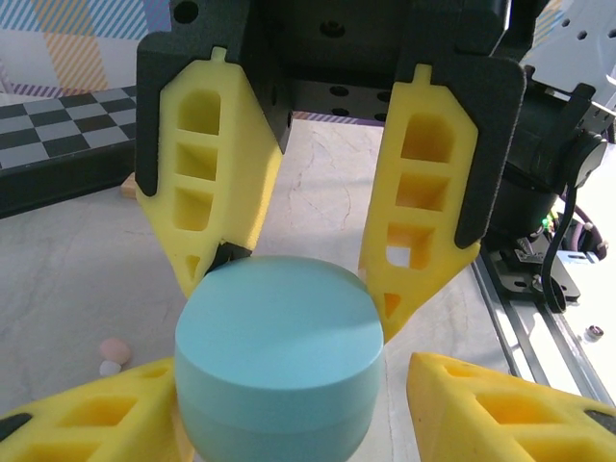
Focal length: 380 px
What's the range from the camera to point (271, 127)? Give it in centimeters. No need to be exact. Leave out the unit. 12
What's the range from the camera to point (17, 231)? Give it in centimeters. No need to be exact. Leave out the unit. 35
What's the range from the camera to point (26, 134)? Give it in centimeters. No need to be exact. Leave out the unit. 41
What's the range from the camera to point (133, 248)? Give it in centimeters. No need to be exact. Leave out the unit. 34
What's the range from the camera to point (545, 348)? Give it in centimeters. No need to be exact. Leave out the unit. 29
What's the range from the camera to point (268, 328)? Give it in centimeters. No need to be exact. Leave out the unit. 7
